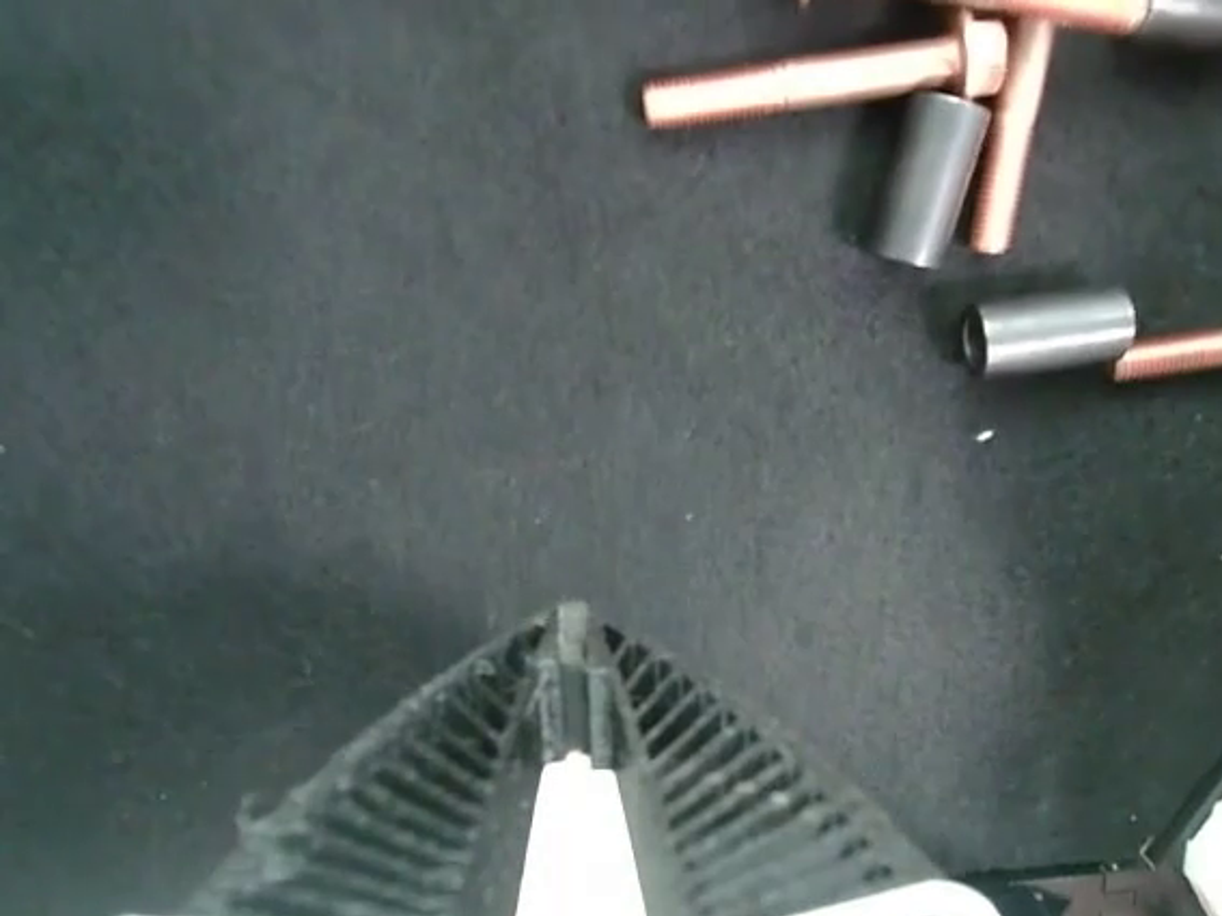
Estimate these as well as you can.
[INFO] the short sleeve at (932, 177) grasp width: 1.6 centimeters
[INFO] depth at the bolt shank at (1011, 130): 21.4 centimeters
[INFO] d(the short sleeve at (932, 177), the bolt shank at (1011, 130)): 2.0 centimeters
